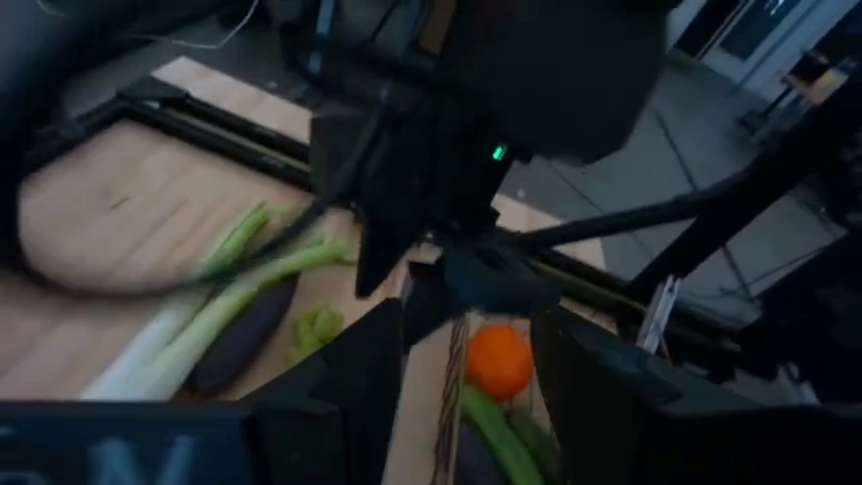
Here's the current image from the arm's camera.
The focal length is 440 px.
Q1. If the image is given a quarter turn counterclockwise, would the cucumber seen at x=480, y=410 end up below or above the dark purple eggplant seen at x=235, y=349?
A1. Above

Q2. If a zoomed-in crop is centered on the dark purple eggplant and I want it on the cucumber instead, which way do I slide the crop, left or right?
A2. Right

